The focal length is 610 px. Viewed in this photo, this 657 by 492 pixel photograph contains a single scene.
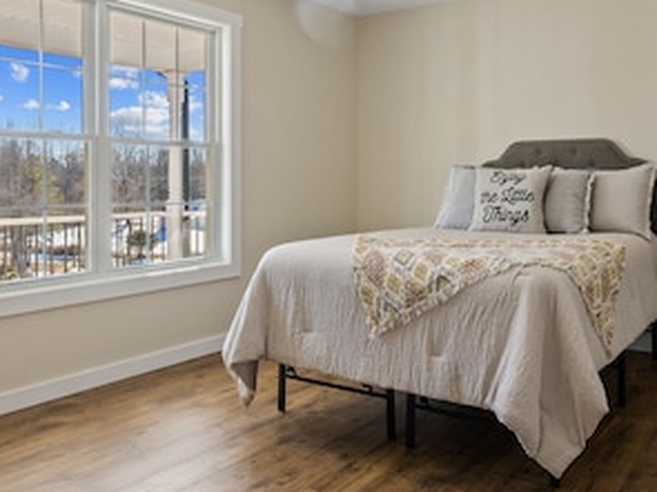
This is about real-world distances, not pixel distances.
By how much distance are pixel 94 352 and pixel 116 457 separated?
102cm

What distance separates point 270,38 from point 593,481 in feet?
11.1

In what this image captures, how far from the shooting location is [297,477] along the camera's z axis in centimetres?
238

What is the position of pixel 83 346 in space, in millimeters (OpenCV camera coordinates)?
(-1199, 487, 3547)

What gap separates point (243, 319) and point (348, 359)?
21.5 inches

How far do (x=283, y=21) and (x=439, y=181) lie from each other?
1.61m

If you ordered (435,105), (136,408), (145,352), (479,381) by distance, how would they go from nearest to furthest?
(479,381) → (136,408) → (145,352) → (435,105)

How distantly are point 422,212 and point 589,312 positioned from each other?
8.37ft

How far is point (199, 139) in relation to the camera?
4.14 m

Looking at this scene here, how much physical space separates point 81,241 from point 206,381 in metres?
1.00

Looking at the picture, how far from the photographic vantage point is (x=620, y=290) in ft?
8.30

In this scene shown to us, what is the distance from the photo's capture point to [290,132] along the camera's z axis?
449cm

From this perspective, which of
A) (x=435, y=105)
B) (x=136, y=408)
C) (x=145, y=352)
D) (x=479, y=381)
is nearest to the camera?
(x=479, y=381)

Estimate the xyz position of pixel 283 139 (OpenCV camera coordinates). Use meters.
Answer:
(-0.28, -0.77, 4.45)

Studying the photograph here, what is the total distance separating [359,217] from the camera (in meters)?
5.10

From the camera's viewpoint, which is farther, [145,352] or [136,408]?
[145,352]

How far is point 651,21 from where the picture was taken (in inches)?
132

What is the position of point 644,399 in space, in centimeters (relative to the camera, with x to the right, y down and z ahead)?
(155, 76, 286)

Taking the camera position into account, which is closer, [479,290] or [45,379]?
[479,290]

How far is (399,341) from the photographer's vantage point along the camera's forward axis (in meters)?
2.36

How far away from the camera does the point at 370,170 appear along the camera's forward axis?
4.99 meters

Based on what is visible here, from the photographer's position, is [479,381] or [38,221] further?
[38,221]

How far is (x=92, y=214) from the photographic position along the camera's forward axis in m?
3.64
